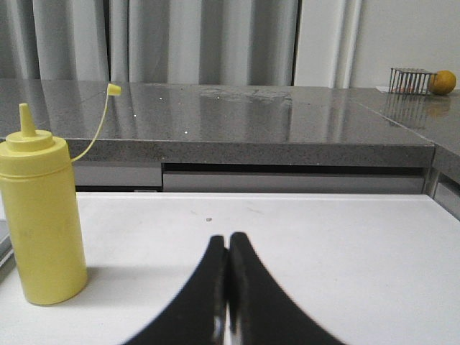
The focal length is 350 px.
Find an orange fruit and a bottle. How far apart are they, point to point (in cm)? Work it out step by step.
Orange fruit: at (444, 82), depth ≈ 101.7 cm
Bottle: at (42, 215), depth ≈ 32.6 cm
Gap across the image ≈ 83.5 cm
Depth gap = 101.7 − 32.6 = 69.1 cm
Total distance = √(gap across the image² + depth gap²) = √(83.5² + 69.1²) = 108.4 cm
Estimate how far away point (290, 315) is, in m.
0.070
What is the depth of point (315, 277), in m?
0.413
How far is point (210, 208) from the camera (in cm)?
56.0
